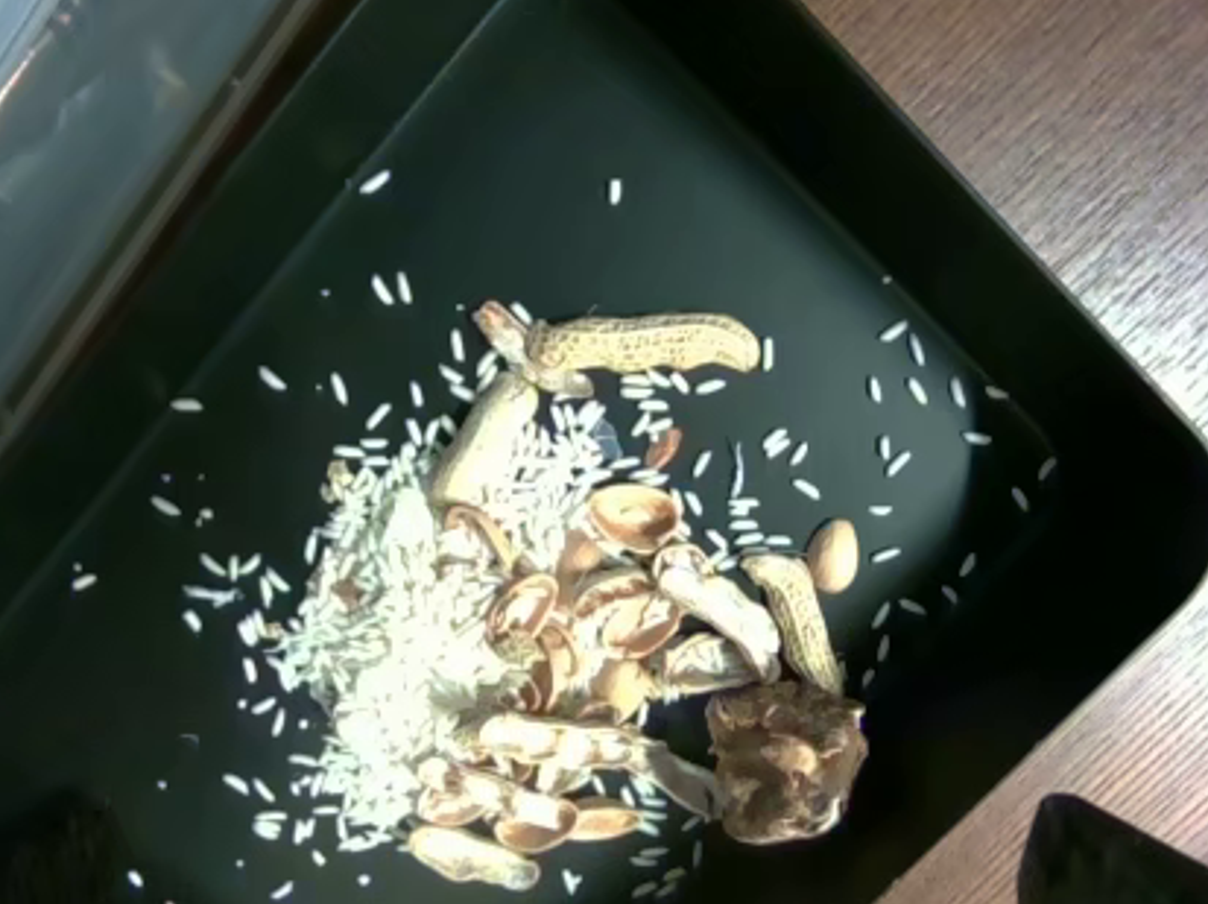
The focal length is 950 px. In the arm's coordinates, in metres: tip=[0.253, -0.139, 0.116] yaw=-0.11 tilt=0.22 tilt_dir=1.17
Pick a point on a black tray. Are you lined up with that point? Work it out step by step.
Black tray: at (498, 86)
Going straight down, the gripper lands at: (532, 532)
Offset right in the image ≈ -0.007 m
Offset up in the image ≈ 0.094 m
Image right, in the arm's axes = (cos(yaw), sin(yaw)) = (cos(-0.11), sin(-0.11)) = (0.994, -0.110)
Image up, in the arm's axes = (-sin(yaw), cos(yaw)) = (0.110, 0.994)
Move = offset right · image right + offset up · image up = -0.007 · (0.994, -0.110) + 0.094 · (0.110, 0.994) = (0.003, 0.094) m
Target = tip + move = (0.253, -0.139) + (0.003, 0.094) = (0.256, -0.045) m
Distance to move = √(0.003² + 0.094²) = 0.094 m
Lined up (within 0.02 m)? 0.094 ≥ 0.02, so no
